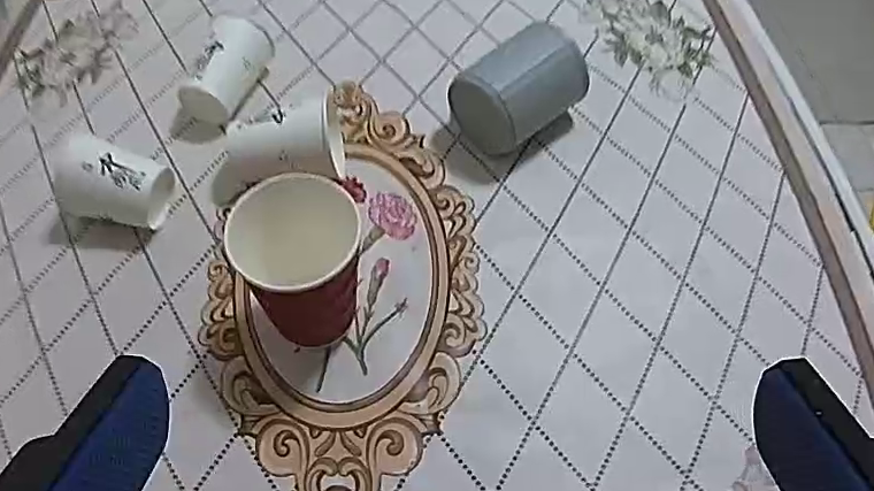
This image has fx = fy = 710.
<question>To guard the grey cup at column 516, row 104 against a sideways collision with the red paper cup at column 298, row 259, on which side of the grey cup at column 516, row 104 should a bumper go, right or left?</question>
<answer>left</answer>
<question>Compared with the grey cup at column 516, row 104, which side edge of the frame is the red paper cup at column 298, row 259 farther from, left or right?</question>
<answer>right</answer>
<question>In a NumPy image array indexed as img[row, col] with row 0 at the top, is the row index of the red paper cup at column 298, row 259 larger than that of the grey cup at column 516, row 104?</question>
<answer>yes</answer>
